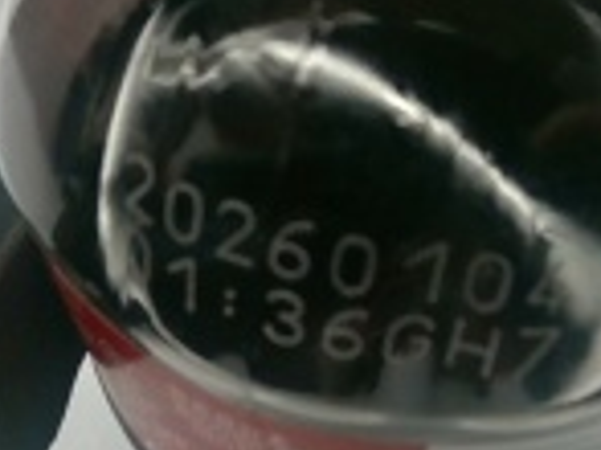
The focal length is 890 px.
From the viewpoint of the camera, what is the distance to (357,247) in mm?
56

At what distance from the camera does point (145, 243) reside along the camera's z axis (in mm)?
59

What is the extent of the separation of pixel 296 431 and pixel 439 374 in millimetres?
11

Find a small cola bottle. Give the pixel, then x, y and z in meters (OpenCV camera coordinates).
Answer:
(427, 149), at (0.008, -0.005, 0.055)

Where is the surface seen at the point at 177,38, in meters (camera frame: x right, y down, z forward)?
(-0.008, -0.012, 0.056)

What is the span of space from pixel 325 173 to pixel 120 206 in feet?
0.047

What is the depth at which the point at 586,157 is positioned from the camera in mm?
56

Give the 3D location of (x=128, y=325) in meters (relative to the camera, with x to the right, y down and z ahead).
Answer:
(-0.012, 0.007, 0.062)

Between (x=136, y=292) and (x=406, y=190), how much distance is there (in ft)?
0.064

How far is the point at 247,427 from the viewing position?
64 millimetres

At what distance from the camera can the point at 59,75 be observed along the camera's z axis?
0.060 m

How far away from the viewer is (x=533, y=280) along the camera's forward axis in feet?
0.186

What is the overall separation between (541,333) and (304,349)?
0.015 meters

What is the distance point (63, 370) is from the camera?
8.8cm

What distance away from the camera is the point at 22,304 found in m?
0.078
